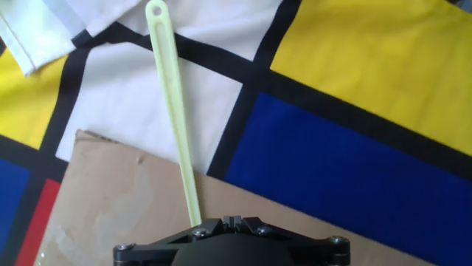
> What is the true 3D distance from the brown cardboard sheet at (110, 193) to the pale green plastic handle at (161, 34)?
Approximately 7.3 inches.
